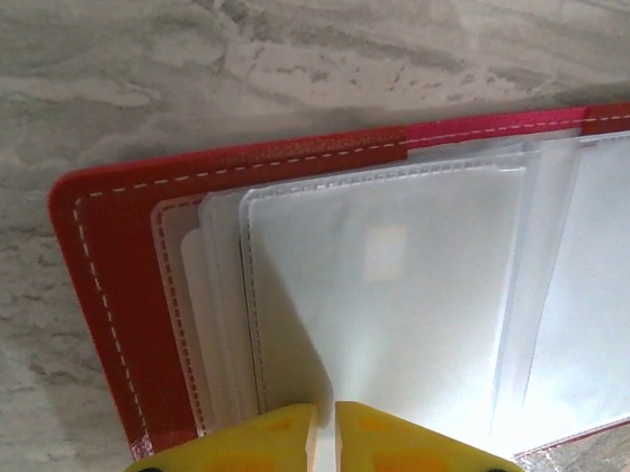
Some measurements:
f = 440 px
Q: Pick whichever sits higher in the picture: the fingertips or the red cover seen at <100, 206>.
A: the red cover seen at <100, 206>
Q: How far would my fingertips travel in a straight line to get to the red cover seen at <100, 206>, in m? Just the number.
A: 0.061
